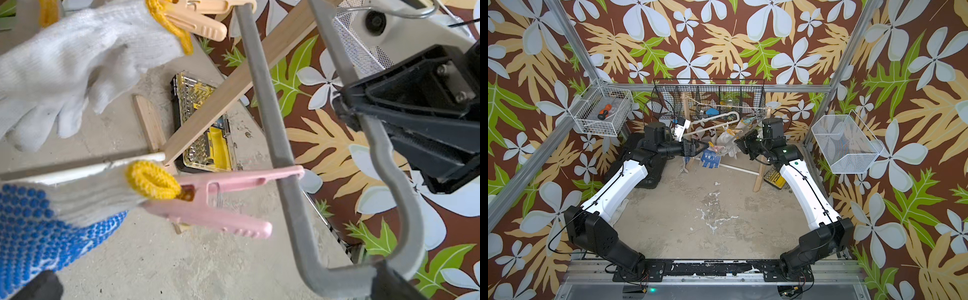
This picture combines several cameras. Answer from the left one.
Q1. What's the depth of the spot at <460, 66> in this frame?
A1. Looks like 19.9 cm.

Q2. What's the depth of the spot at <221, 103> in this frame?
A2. Looks like 35.2 cm.

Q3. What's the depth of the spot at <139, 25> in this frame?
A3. Looks like 21.7 cm.

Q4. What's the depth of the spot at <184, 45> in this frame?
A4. Looks like 23.0 cm.

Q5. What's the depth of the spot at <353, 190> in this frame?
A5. Looks like 78.8 cm.

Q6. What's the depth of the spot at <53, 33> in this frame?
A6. Looks like 20.2 cm.

